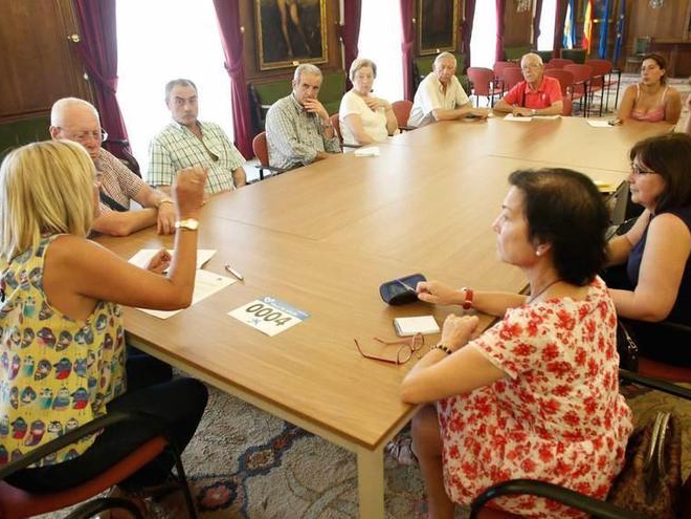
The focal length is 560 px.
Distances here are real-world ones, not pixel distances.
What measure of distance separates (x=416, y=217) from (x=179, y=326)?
46.5 inches

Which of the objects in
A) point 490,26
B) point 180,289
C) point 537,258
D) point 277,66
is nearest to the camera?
point 537,258

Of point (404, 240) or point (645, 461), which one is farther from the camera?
point (404, 240)

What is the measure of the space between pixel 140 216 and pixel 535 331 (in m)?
1.79

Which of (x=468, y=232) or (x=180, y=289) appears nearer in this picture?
(x=180, y=289)

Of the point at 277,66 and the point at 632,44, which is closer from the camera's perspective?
the point at 277,66

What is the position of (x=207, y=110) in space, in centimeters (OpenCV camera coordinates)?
(-154, -167, 633)

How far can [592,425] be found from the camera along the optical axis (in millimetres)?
1208

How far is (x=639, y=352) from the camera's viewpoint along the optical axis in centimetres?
191

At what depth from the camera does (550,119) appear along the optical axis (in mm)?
4726

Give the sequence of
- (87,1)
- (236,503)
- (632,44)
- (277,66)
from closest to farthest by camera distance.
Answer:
(236,503)
(87,1)
(277,66)
(632,44)

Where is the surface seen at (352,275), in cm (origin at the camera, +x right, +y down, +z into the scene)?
(2, 5, 186)

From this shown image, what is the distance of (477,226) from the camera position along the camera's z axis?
226 centimetres

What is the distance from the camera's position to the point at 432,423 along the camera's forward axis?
1448 millimetres

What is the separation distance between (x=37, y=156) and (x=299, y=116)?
273 centimetres

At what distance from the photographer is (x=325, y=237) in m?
2.22

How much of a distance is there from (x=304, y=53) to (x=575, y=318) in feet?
21.7

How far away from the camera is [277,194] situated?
2830mm

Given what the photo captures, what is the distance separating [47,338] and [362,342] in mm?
767

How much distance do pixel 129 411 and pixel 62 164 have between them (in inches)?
25.4

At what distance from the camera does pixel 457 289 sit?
1696 millimetres

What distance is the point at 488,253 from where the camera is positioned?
2.00 meters

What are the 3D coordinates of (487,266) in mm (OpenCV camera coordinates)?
(481, 25, 1881)
